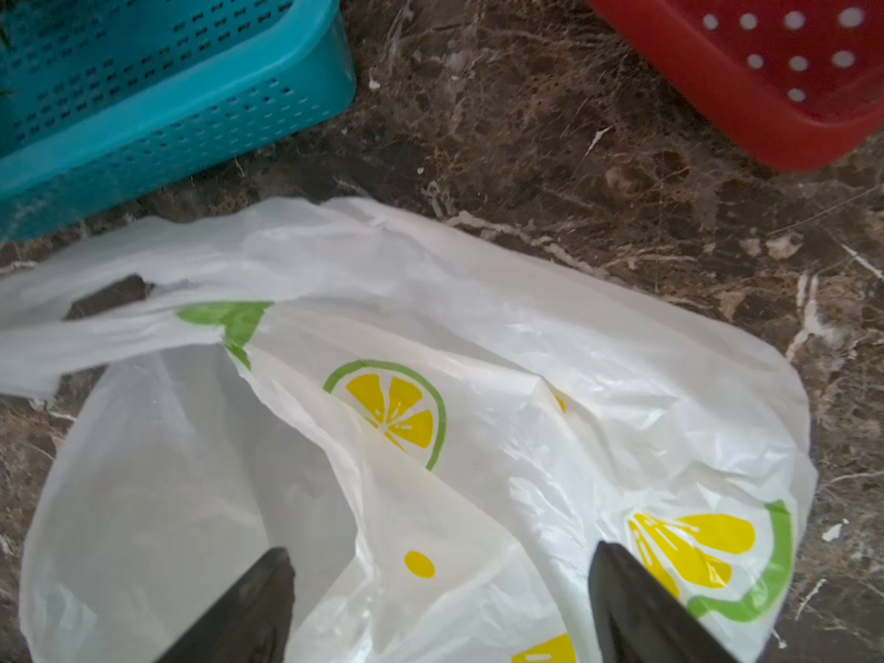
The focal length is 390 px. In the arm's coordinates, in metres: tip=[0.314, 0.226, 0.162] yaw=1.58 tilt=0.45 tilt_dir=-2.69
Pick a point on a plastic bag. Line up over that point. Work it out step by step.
Plastic bag: pixel (428, 415)
Where the gripper would land: (494, 417)
Gap right in the image ≈ -0.032 m
Gap up in the image ≈ 0.009 m
Image right, in the arm's axes = (cos(yaw), sin(yaw)) = (cos(1.58), sin(1.58)) = (-0.009, 1.000)
Image up, in the arm's axes = (-sin(yaw), cos(yaw)) = (-1.000, -0.009)
Move = gap right × image right + gap up × image up = -0.032 × (-0.009, 1.000) + 0.009 × (-1.000, -0.009) = (-0.009, -0.032) m
Target = tip + move = (0.314, 0.226) + (-0.009, -0.032) = (0.305, 0.194) m
Distance to move = √((-0.009)² + (-0.032)²) = 0.033 m
Lined up already (within 0.02 m)? 0.033 ≥ 0.02, so no
